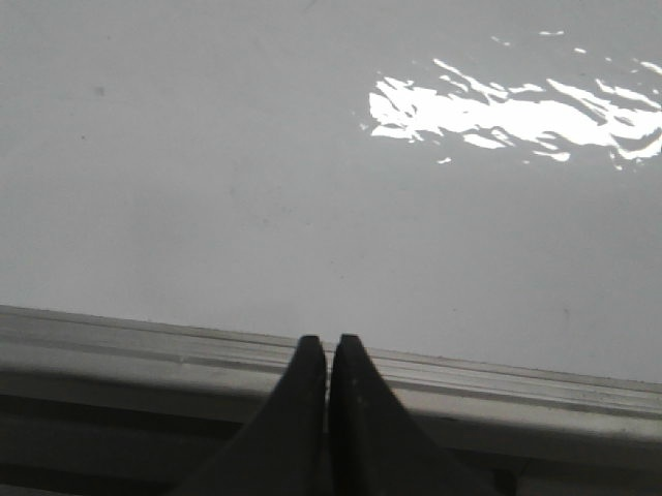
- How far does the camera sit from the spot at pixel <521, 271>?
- 16.4 centimeters.
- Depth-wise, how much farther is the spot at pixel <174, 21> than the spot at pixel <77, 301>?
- 2.9 centimeters.
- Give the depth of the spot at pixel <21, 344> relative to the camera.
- 15.4 centimeters.
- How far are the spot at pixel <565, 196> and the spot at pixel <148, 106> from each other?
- 14.6 centimeters.
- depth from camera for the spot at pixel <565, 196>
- 17.1 centimeters.
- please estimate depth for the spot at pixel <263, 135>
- 17.5 centimeters.
